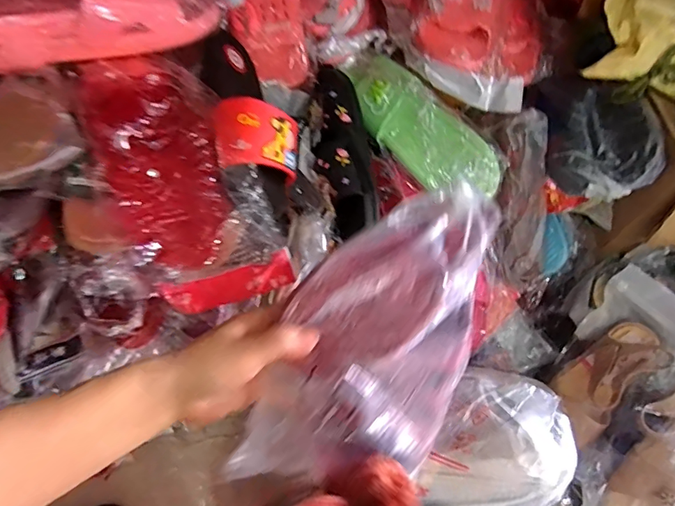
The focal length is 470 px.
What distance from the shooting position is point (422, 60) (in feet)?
2.074

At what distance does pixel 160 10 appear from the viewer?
459 mm

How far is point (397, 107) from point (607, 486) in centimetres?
58.8

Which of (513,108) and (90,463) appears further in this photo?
(513,108)

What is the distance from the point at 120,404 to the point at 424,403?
220mm

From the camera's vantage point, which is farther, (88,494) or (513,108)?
(88,494)

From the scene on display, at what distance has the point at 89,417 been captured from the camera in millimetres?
303

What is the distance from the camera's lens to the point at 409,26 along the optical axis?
624 millimetres

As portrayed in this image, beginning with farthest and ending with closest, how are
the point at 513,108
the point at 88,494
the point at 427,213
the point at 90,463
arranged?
the point at 88,494 → the point at 513,108 → the point at 427,213 → the point at 90,463

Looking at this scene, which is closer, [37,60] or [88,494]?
[37,60]

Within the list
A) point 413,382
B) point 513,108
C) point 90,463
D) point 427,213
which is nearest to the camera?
point 90,463

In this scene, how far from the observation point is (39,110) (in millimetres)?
427

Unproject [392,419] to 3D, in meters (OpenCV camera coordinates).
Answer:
(0.041, 0.124, 0.351)

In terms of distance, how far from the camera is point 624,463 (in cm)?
63.3

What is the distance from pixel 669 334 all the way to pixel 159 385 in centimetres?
68.0

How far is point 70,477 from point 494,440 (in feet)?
1.474

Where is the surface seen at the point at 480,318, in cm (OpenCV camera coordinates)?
(21.3, 9.7, 70.6)

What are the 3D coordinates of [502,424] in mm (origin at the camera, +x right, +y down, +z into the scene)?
(205, 213, 586)

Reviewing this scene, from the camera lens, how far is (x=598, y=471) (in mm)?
639

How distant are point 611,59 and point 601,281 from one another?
12.70 inches

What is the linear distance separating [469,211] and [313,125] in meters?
0.318

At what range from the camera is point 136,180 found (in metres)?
0.430

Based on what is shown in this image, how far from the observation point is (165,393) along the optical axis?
1.061 ft
